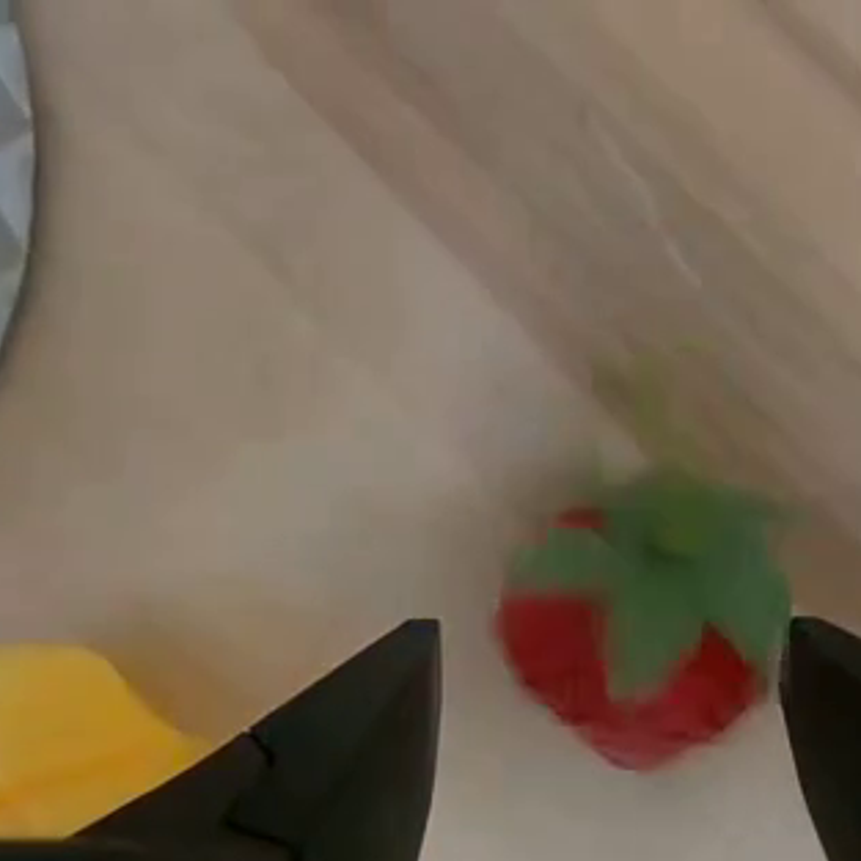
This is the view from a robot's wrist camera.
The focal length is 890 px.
Question: Could you tell me whether the red strawberry seen at (647, 601) would fit into a gap 90 mm wide?
[A] Yes
[B] No
Answer: A

Question: distance camera the red strawberry seen at (647, 601)
[A] 245 mm
[B] 110 mm
[C] 164 mm
[D] 367 mm
Answer: B

